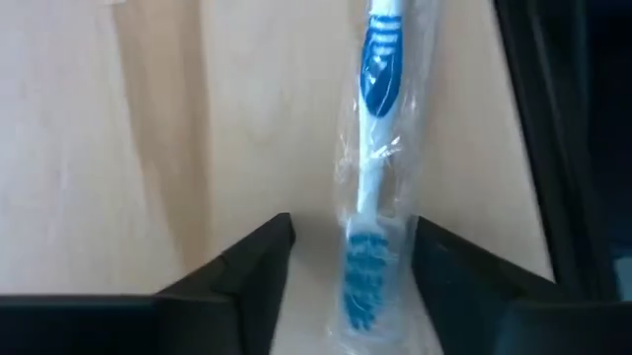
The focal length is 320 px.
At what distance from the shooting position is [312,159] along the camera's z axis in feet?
0.323

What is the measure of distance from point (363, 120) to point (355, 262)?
4.2 centimetres

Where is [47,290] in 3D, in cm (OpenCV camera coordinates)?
(-8.6, 3.5, 10.1)

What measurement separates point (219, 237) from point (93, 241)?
0.040m

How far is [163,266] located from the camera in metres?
0.101

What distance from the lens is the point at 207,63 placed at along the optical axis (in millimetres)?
101

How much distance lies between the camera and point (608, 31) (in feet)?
0.331

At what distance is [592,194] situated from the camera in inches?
3.97

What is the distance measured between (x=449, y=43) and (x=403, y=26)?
19 mm

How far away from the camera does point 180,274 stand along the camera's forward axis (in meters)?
0.101

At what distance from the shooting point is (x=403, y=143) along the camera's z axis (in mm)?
94

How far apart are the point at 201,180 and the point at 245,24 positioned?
5.2 centimetres

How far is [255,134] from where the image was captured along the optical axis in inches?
3.99

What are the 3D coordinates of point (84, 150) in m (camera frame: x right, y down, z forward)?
(-0.074, -0.010, 0.100)

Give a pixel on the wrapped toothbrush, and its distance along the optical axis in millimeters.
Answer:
(373, 169), 94 millimeters
